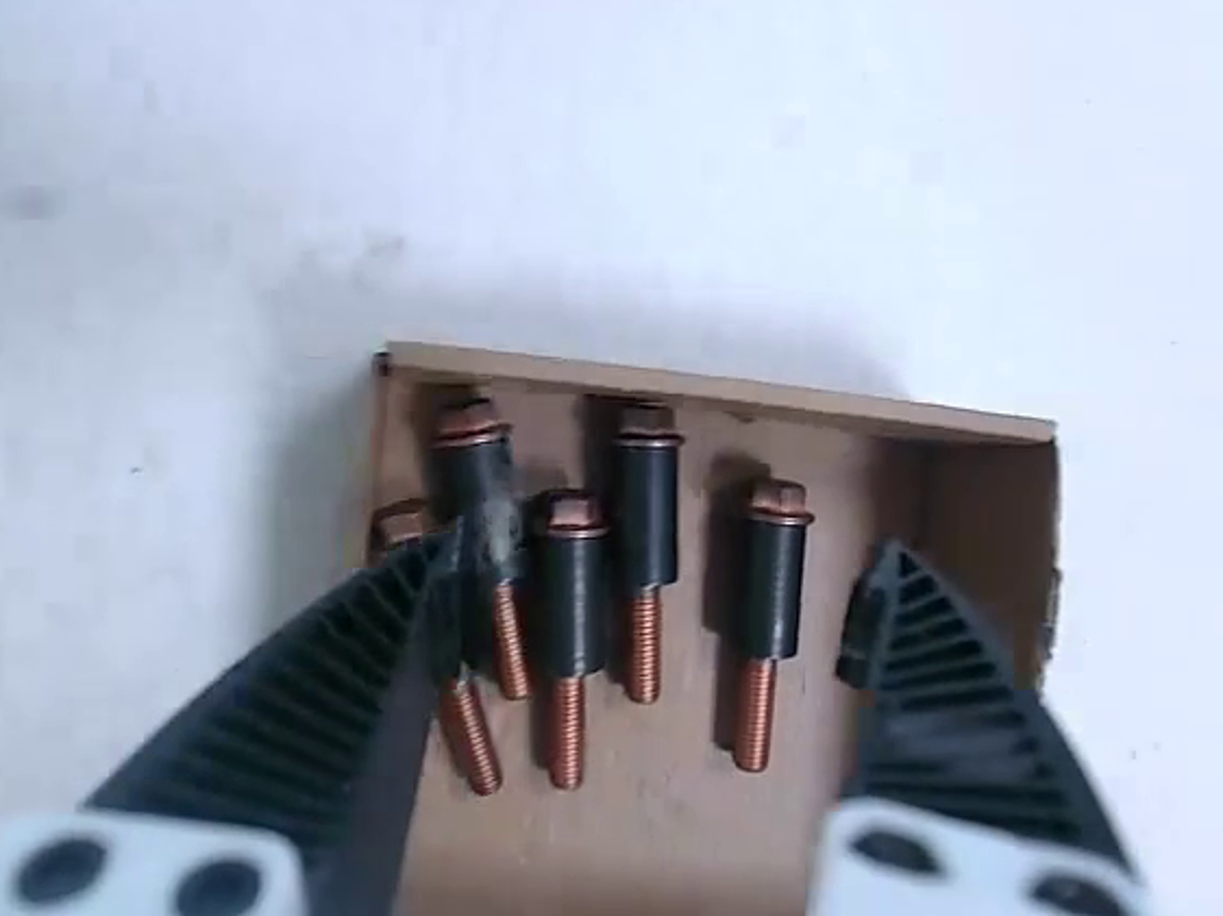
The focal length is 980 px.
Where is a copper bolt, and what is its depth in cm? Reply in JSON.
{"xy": [566, 703], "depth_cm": 23.9}
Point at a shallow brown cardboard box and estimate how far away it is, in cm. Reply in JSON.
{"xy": [669, 830], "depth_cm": 25.5}
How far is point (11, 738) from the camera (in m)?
0.229
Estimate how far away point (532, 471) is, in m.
0.244
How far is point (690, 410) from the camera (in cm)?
25.1
